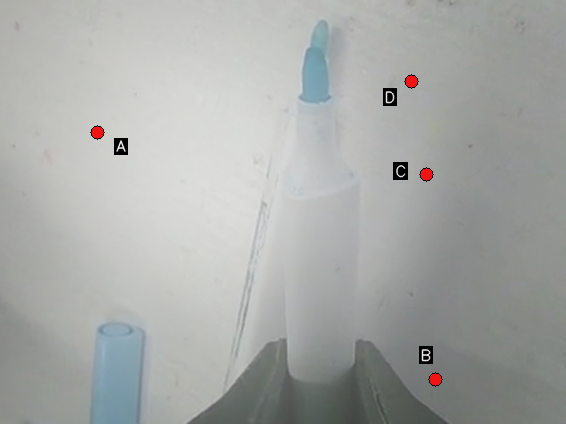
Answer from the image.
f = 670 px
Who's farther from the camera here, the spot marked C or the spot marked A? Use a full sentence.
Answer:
As for the spot marked C and the spot marked A, the farther away is the spot marked A.
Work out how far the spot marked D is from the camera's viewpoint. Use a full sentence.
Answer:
The range from the camera to the spot marked D is 145 mm.
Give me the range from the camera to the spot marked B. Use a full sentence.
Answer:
In this image, the depth of the spot marked B is roughly 154 mm.
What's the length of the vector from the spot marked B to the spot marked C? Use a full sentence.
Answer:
The direct distance between the spot marked B and the spot marked C works out to 48 mm.
